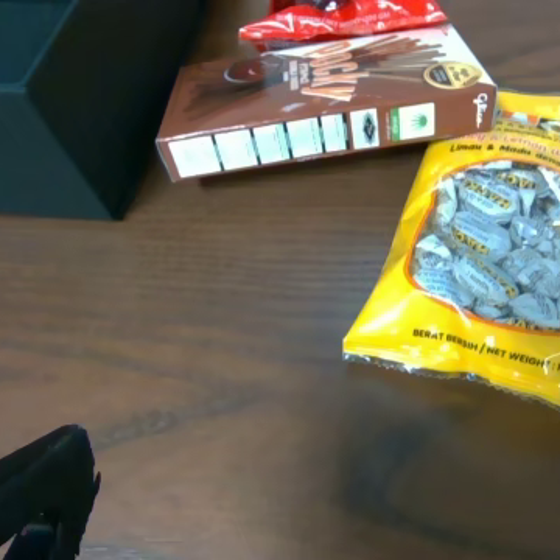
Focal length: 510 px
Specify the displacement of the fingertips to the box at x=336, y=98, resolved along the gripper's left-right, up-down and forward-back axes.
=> The end effector reaches the box at x=336, y=98 with its fingertips after moving 0.1 inches right, 2.0 inches up and 6.3 inches forward.
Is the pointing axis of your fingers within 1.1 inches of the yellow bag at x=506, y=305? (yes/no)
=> No.
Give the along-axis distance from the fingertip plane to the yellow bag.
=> The approach-axis offset between the TCP and the yellow bag is 3.4 inches.
